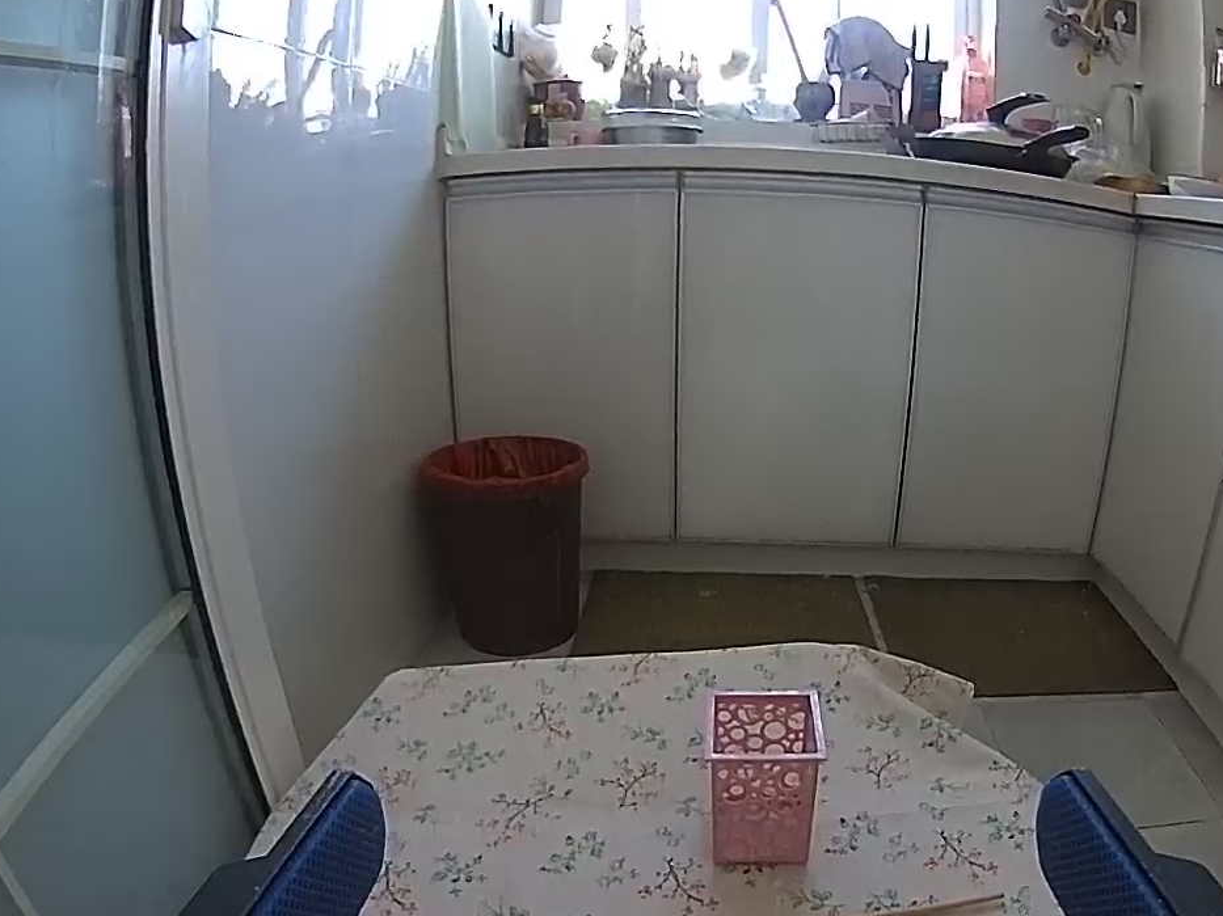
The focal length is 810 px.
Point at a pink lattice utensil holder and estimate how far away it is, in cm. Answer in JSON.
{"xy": [776, 797], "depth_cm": 51.5}
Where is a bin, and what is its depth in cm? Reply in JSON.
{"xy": [500, 501], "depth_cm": 114.2}
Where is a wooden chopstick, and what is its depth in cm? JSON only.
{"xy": [899, 915], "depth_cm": 49.3}
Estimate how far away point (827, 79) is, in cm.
165.9
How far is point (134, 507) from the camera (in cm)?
42.8
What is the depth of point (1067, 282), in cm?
127.3
